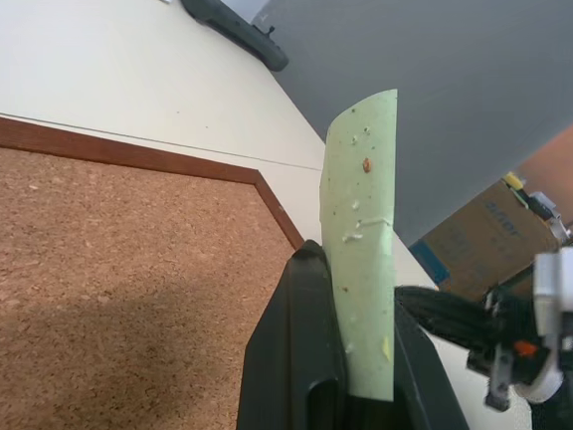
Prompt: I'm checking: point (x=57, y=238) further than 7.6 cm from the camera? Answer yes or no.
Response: Yes

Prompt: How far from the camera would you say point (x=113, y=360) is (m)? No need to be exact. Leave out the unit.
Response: 0.14

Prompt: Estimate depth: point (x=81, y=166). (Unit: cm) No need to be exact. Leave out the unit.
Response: 20

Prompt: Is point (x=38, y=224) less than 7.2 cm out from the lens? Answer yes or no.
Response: No

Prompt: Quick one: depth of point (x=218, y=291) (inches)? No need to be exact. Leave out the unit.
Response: 8

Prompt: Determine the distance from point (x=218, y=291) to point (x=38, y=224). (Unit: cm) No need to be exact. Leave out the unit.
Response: 9

